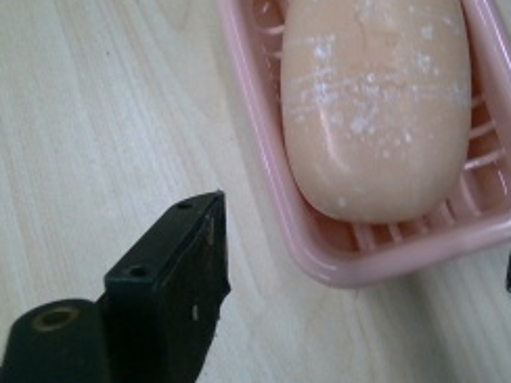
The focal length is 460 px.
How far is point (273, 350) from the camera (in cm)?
16.4
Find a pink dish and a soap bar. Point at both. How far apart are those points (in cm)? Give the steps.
Pink dish: at (352, 256), depth ≈ 13.4 cm
Soap bar: at (375, 47), depth ≈ 13.1 cm
Difference across the image ≈ 6.1 cm
Depth difference = 13.4 - 13.1 = 0.3 cm
Total distance = √(difference across the image² + depth difference²) = √(6.1² + 0.3²) = 6.1 cm
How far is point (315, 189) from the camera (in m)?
0.135
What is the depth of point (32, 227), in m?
0.181
